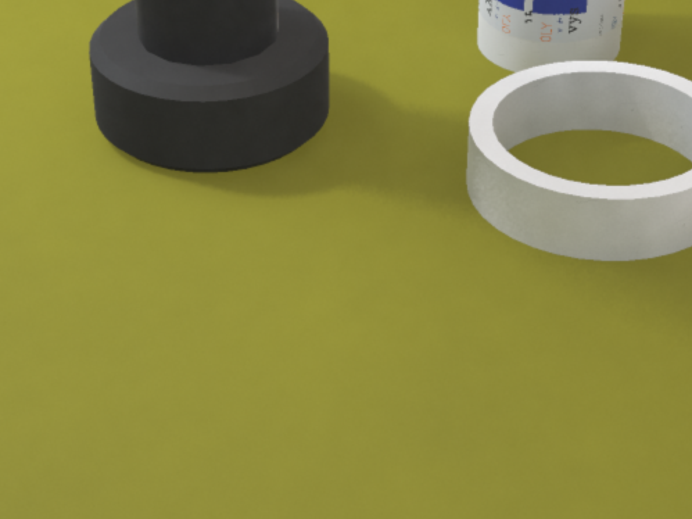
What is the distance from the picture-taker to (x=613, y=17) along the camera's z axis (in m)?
0.684

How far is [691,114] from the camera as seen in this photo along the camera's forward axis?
2.063 feet

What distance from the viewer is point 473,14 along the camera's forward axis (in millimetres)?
730

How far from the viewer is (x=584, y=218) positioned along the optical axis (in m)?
0.578

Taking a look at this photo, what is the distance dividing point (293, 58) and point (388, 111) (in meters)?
0.054

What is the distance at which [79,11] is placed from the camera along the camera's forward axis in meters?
0.733

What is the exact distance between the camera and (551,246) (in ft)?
1.931

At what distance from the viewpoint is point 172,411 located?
0.524 metres

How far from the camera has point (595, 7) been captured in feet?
2.210

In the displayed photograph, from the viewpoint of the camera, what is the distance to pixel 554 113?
0.648 m

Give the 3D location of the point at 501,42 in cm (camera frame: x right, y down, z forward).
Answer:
(5.9, -8.3, 68.8)

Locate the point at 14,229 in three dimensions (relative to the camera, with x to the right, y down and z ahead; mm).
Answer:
(-111, -10, 602)

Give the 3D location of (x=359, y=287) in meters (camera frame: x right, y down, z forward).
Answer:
(0.004, 0.009, 0.574)
